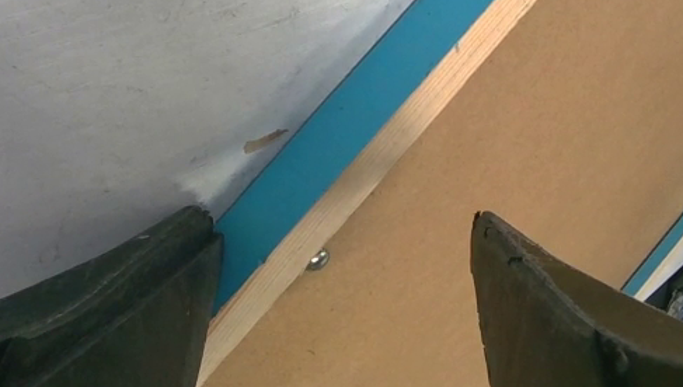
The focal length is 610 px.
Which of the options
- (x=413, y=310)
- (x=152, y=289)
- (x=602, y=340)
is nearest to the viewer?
(x=602, y=340)

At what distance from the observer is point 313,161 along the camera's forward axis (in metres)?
0.15

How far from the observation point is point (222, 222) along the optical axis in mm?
155

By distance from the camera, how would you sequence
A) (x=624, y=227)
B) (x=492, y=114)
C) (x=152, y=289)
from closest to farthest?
1. (x=152, y=289)
2. (x=492, y=114)
3. (x=624, y=227)

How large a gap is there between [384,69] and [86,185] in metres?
0.07

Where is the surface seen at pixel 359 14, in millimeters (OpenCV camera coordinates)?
(5, -44, 148)

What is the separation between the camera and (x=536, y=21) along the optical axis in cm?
17.6

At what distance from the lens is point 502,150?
205mm

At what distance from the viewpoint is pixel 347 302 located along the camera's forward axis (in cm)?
19.5

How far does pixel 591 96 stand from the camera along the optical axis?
0.23 meters

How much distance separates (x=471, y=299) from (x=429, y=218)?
0.07m

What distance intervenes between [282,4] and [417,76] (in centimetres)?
3.8

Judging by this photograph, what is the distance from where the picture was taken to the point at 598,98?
232 mm

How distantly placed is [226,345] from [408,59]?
3.38 inches

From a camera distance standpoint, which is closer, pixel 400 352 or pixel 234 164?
pixel 234 164

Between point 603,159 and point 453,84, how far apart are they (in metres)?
0.14

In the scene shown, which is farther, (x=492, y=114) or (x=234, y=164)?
(x=492, y=114)

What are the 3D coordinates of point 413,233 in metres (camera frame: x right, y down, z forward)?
(0.023, 0.013, 0.197)

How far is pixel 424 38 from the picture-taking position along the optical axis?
5.93 inches

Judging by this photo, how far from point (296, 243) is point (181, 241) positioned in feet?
0.12

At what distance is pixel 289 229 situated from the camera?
14.8cm

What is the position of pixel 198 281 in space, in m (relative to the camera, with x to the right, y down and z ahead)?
(-0.030, 0.019, 0.133)

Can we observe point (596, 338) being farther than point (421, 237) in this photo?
No
